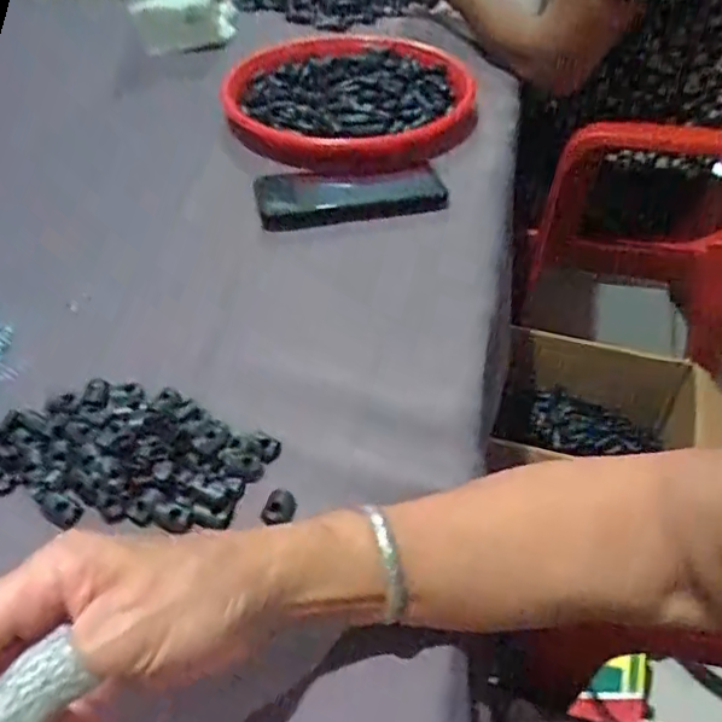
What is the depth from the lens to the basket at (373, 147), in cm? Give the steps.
Edge pixels: (222, 104), (476, 104)
True size across the line of sight: about 25.1 cm
Apparent size = 476 - 222 = 254 px
Focal length: about 700 px
Distance from the camera = focal length * true size / apparent size = 700 * 25.1 / 254 = 69.2 cm
